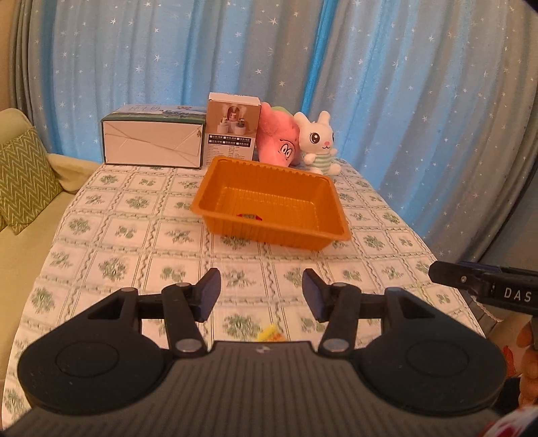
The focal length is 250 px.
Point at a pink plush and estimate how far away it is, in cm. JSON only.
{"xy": [277, 137], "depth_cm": 66.1}
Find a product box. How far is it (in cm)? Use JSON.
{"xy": [155, 135], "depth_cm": 56.5}
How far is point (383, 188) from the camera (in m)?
1.01
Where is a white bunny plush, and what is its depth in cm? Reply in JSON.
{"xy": [316, 137], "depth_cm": 63.9}
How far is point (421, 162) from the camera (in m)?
0.86
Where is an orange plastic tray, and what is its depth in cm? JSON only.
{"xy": [243, 199], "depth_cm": 55.2}
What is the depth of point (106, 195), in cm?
47.2
